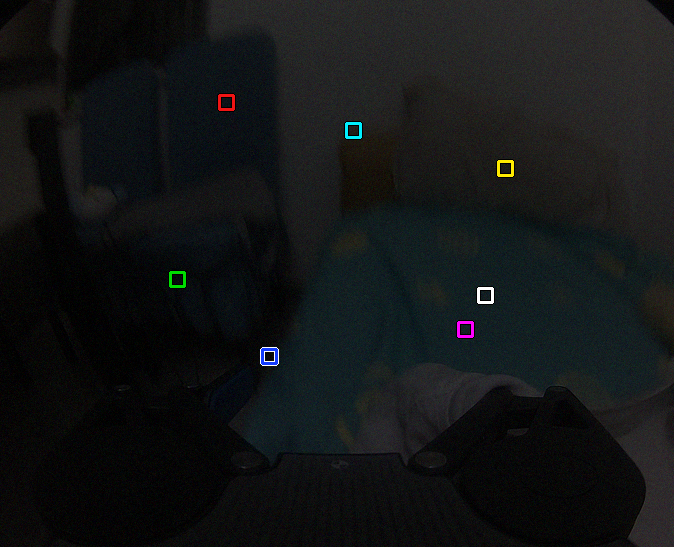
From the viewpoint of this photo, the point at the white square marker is 30.8cm away.
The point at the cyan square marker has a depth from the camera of 76.3cm.
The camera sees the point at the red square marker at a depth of 71.3cm.
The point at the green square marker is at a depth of 54.8cm.
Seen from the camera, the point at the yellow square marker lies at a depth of 55.7cm.
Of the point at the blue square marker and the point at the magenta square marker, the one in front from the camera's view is the point at the magenta square marker.
